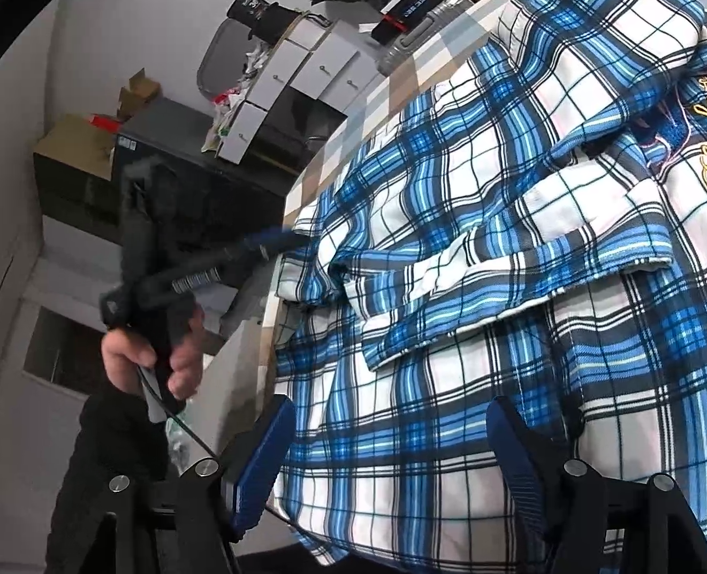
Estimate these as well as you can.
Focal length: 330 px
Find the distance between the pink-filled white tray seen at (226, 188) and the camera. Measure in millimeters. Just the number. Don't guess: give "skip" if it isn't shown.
skip
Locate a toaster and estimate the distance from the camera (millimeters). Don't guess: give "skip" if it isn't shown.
skip
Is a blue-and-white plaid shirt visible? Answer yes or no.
yes
